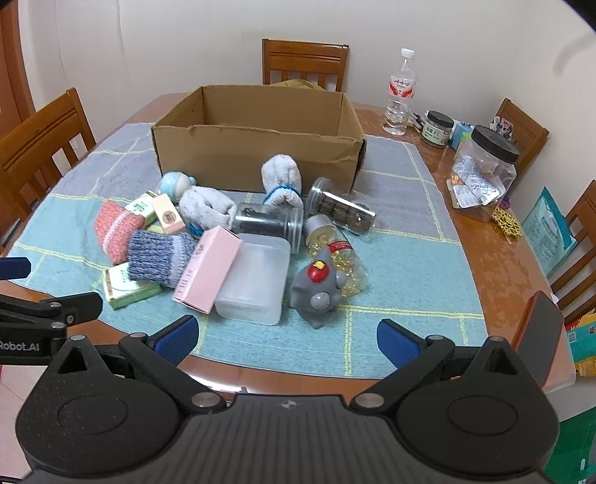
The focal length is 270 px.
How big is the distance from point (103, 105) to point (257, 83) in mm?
1149

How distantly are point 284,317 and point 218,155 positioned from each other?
231mm

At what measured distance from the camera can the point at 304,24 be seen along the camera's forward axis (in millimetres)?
907

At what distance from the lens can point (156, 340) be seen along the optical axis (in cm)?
9.0

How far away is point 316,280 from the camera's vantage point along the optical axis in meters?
0.223

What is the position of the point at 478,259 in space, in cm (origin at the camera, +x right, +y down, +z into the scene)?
(28.5, 0.6, 34.8)

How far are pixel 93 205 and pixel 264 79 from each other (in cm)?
108.5

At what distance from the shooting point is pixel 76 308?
0.134 meters

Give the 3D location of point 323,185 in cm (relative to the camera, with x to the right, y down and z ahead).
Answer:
(4.3, -8.7, 33.5)

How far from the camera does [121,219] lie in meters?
0.293

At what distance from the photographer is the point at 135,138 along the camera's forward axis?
0.520m

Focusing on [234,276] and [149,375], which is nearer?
[149,375]

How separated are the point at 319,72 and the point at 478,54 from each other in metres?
0.761

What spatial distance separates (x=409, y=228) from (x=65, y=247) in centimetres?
50.9

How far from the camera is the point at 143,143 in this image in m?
0.500

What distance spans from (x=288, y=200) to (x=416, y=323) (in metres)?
0.201

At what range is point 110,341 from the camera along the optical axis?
0.786ft

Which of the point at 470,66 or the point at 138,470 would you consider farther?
the point at 470,66

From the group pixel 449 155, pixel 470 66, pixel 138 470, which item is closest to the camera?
pixel 138 470

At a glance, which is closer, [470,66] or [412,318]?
[412,318]

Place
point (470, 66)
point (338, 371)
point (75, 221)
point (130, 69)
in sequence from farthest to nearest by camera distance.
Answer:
point (130, 69) > point (470, 66) > point (75, 221) > point (338, 371)

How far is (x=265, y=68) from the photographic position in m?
1.065

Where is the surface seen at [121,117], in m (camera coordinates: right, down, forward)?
(-1.120, -0.923, 1.443)
